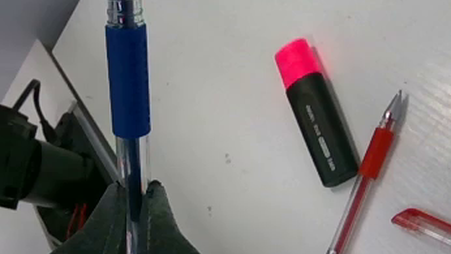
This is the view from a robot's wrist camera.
The true width of the pink highlighter @ x=312, y=103 is 1.0 inches.
The red pen @ x=385, y=134 and the blue pen @ x=127, y=51 are 8.5 inches apart.
Comparing how far the blue pen @ x=127, y=51 and the red pen @ x=385, y=134 are from the camera, the nearer is the blue pen.
